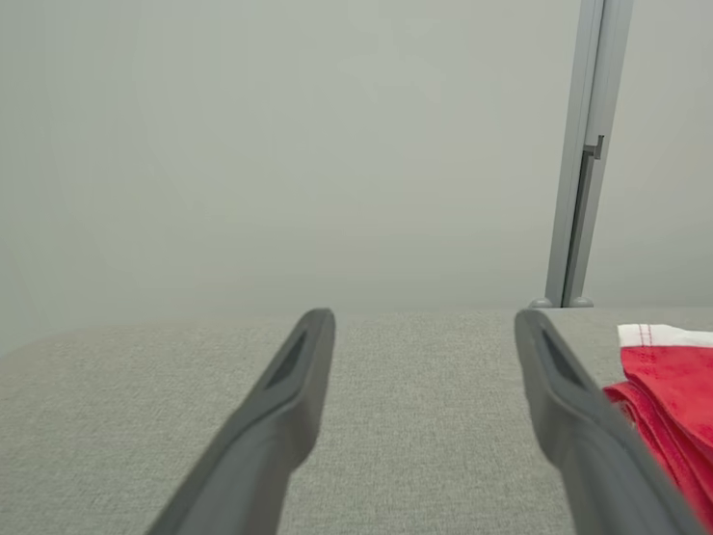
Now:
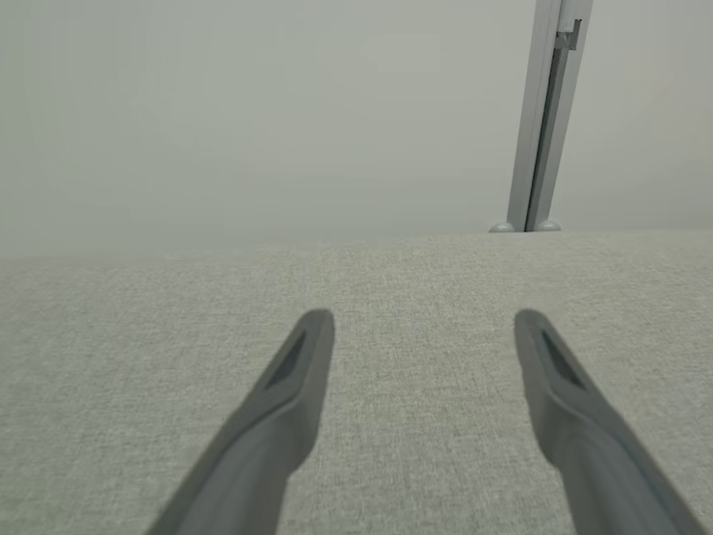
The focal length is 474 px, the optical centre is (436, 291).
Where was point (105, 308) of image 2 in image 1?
[255, 356]
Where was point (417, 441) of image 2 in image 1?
[470, 444]
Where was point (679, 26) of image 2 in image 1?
[688, 138]
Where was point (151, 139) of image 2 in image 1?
[261, 228]
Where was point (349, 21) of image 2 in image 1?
[418, 142]
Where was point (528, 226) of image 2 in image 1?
[564, 302]
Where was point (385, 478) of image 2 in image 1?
[450, 464]
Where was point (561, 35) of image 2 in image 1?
[587, 147]
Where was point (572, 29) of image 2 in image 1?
[596, 143]
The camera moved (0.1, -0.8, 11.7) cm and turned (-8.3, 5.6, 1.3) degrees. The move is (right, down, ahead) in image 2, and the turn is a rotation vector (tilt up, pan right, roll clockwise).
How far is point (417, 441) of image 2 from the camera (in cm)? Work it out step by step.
In image 1: (470, 444)
Lens distortion: small
With the camera's turn undone = (470, 444) rotated by (8.3, -5.6, -1.3) degrees = (426, 371)
Shift in y = 371 − 441 = -70 px
Pixels from centre = 371 − 291 = 80 px
Depth = (focal length × move down − pixels from centre × move ahead) / shift = (474 × (-0.8) − 80 × 11.7) / (-70) = (-379.2 − 936) / (-70) = -1315.2 / (-70) = 18.8 cm
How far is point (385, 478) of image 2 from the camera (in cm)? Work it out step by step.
In image 1: (450, 464)
Lens distortion: small
With the camera's turn undone = (450, 464) rotated by (8.3, -5.6, -1.3) degrees = (407, 390)
Shift in y = 390 − 478 = -88 px
Pixels from centre = 390 − 291 = 99 px
Depth = (focal length × move down − pixels from centre × move ahead) / shift = (474 × (-0.8) − 99 × 11.7) / (-88) = (-379.2 − 1158.3) / (-88) = -1537.5 / (-88) = 17.5 cm
